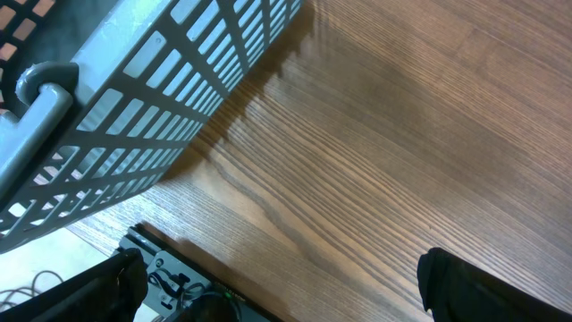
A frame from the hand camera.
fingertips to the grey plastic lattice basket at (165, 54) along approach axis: 9.7 centimetres
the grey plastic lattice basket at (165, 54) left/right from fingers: 6.5 centimetres to the left
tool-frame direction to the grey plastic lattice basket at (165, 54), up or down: up
